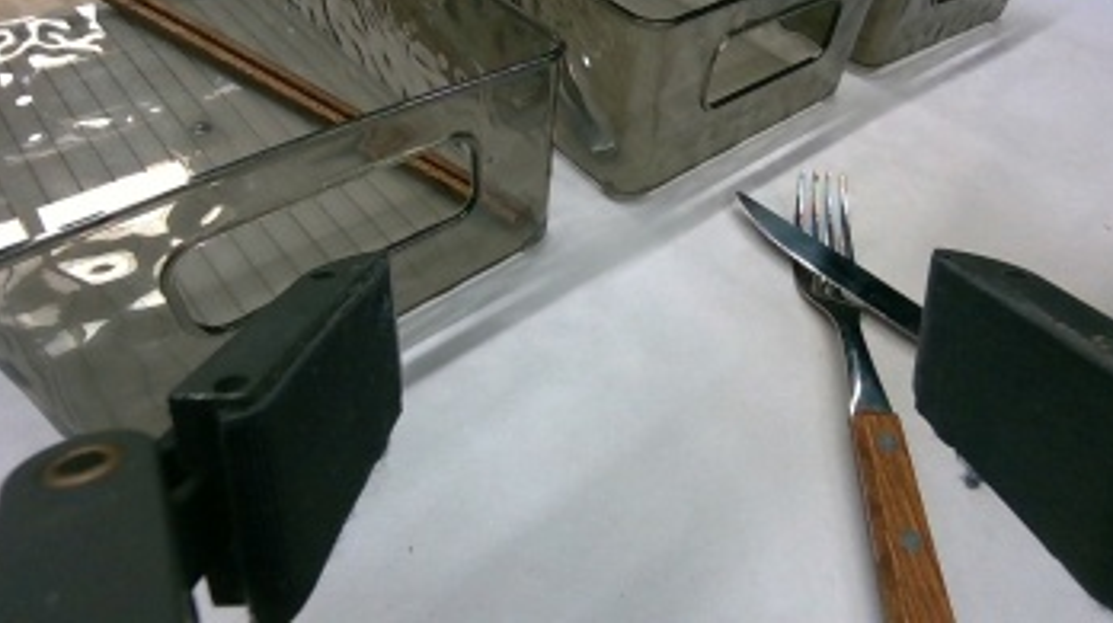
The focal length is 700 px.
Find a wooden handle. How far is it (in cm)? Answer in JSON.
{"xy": [913, 592], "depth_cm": 16.3}
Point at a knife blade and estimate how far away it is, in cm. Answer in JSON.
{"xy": [823, 263], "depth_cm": 25.0}
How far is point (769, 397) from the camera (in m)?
0.21
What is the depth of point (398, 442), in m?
0.19
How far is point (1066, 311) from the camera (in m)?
0.08
